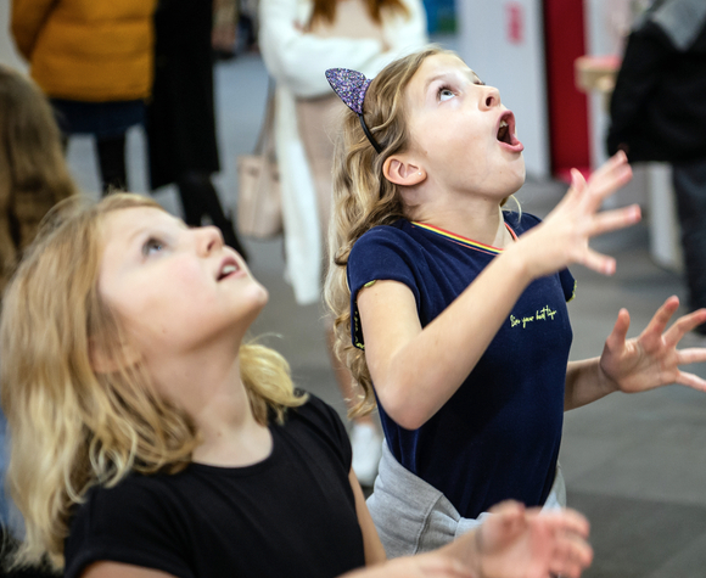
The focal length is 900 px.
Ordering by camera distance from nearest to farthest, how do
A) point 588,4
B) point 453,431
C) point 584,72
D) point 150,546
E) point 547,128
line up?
1. point 150,546
2. point 453,431
3. point 584,72
4. point 588,4
5. point 547,128

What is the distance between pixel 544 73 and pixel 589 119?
1.68 feet

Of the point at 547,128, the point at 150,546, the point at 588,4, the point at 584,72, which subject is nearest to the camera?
the point at 150,546

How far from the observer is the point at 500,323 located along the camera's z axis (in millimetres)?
1052

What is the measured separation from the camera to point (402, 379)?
3.52ft

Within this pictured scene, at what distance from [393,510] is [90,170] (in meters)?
7.22

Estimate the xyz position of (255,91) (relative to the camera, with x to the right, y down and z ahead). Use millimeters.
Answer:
(-1304, -2624, 11987)

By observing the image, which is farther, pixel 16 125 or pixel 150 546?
pixel 16 125

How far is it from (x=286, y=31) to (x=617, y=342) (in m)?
1.81

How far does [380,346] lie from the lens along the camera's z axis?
1.13m

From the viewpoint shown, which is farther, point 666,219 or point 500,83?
point 500,83

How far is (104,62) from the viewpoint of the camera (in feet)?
11.9

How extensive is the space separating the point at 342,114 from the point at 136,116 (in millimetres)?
2682

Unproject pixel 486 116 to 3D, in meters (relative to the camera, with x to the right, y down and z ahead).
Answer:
(0.19, -0.24, 1.27)

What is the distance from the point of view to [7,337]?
1224mm

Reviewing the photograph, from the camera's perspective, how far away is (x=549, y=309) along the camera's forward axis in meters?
1.32

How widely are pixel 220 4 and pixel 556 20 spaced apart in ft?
10.3

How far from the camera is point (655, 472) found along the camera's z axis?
287cm

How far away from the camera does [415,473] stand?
1.31 meters

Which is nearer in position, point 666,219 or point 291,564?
point 291,564

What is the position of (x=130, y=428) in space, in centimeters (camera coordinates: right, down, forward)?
(-28, 18, 113)

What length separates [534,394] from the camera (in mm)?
1288

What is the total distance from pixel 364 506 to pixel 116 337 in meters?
0.42
